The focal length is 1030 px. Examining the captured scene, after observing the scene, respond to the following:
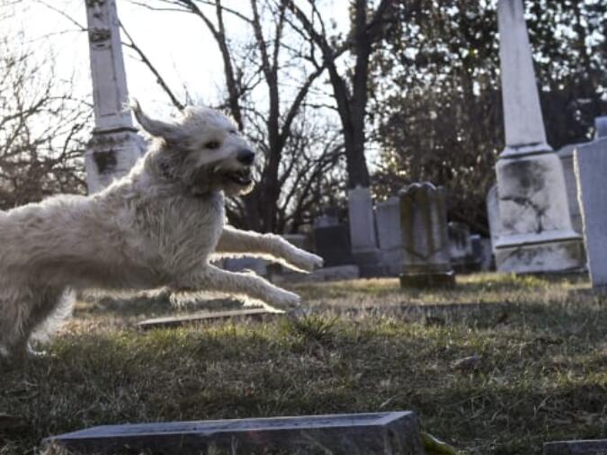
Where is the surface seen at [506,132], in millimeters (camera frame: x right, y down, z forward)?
(3318, -1550, 16823)

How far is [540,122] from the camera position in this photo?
17.0 m

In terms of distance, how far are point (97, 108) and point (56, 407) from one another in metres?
9.39

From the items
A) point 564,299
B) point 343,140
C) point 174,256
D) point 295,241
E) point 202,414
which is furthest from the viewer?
point 343,140

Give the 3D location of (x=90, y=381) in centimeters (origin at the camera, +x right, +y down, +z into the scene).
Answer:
(-114, 82, 553)

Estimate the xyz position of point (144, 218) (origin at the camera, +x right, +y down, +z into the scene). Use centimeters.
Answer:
(-95, -6, 616)

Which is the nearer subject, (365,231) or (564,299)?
(564,299)

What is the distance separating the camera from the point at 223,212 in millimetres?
6552

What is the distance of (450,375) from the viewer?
220 inches

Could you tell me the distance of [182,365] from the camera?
5.81 metres

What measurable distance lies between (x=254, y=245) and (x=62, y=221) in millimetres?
1222

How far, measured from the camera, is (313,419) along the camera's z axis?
3.95 meters

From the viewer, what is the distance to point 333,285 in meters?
16.3

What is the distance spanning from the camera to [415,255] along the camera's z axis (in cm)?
1390

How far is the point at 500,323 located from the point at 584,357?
1.59 meters

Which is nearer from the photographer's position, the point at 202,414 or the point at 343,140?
the point at 202,414

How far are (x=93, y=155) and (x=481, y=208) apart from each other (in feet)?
65.3

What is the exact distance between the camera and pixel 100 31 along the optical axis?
1400 cm

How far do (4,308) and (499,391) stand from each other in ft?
9.38

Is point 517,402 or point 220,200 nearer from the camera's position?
point 517,402

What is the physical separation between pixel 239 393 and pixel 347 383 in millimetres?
593

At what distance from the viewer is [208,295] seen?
6343 millimetres

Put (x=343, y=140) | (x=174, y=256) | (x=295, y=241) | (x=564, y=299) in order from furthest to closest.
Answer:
1. (x=343, y=140)
2. (x=295, y=241)
3. (x=564, y=299)
4. (x=174, y=256)
